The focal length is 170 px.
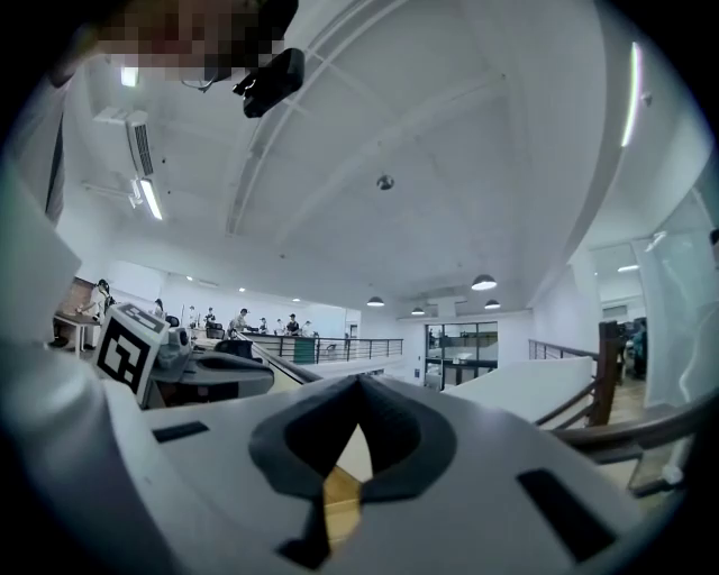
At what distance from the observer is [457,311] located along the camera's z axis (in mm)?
5497

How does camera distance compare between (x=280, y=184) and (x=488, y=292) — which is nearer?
(x=280, y=184)

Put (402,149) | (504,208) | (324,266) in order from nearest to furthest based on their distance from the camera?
1. (402,149)
2. (504,208)
3. (324,266)

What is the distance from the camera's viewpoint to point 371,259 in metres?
4.527

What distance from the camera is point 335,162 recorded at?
6.910ft

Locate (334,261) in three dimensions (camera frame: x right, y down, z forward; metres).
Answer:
(-0.740, -0.843, 4.762)

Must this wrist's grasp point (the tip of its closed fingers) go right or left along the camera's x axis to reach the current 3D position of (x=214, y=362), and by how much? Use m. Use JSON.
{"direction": "left", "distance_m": 0.171}

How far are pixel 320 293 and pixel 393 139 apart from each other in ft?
13.551

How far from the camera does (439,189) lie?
235.5 cm

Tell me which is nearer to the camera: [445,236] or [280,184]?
[280,184]

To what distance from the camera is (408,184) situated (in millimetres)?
2381

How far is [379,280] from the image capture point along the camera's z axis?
5596 millimetres

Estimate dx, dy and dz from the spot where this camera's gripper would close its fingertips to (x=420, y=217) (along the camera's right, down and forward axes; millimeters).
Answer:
(1163, -1455, 2882)

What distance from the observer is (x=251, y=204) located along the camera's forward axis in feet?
9.020

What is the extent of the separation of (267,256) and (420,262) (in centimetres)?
397.3

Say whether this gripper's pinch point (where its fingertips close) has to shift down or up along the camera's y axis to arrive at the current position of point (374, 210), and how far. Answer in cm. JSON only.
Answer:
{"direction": "up", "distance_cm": 154.8}

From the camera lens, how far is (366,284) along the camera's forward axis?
5.662 meters

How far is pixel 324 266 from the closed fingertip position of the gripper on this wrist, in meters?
4.796

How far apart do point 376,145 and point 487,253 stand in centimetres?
356.1

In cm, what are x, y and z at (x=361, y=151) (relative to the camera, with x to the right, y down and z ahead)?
(1.4, -190.2, 192.6)

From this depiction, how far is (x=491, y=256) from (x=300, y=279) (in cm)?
511.2

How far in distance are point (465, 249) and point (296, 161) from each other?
3.920m

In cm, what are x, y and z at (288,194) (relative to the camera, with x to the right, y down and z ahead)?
(-127.7, -170.3, 264.6)

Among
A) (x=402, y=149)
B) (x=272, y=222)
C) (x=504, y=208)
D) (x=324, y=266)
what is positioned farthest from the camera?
(x=324, y=266)

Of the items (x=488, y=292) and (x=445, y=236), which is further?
(x=488, y=292)

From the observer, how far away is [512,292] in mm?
4308

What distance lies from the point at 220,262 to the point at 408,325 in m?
6.659
